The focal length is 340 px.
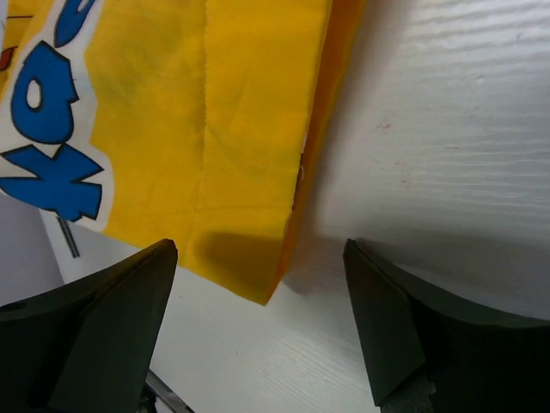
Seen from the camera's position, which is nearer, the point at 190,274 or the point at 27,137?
the point at 27,137

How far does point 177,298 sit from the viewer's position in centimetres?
30.3

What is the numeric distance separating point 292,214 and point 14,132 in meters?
0.161

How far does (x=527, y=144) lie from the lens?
0.094 meters

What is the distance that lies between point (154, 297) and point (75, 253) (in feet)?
1.576

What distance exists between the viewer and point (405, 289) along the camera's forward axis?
0.091 m

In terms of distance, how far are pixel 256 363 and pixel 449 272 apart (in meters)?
0.165

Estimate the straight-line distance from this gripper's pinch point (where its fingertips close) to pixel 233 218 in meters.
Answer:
0.019

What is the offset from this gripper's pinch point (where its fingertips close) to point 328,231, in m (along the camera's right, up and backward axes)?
(0.031, 0.008, -0.005)

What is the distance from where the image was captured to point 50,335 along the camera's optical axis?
6.6 cm

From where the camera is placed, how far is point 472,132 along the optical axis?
103mm

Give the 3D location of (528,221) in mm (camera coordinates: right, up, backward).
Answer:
(76, -3, -100)

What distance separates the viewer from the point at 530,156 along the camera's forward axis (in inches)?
3.71

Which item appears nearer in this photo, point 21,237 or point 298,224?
point 298,224

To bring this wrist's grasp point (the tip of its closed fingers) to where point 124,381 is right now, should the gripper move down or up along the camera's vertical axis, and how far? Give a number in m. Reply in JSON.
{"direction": "down", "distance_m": 0.034}

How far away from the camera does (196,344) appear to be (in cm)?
30.5

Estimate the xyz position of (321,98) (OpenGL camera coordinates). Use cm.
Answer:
(1.7, 4.1, -12.3)

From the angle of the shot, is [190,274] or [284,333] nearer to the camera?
[284,333]

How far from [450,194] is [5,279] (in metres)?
0.809

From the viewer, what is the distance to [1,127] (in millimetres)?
183

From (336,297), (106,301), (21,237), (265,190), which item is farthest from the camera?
(21,237)

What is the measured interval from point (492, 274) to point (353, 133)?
0.069 m

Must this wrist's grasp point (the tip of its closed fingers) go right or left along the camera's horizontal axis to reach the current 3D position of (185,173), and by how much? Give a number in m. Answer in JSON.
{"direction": "left", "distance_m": 0.037}

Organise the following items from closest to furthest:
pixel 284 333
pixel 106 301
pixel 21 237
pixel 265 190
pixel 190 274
1. pixel 106 301
2. pixel 265 190
3. pixel 284 333
4. pixel 190 274
5. pixel 21 237

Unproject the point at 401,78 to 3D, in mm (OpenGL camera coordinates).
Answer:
(42, 44, -112)

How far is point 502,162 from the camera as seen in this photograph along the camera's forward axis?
0.099m

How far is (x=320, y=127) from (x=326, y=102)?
0.033 feet
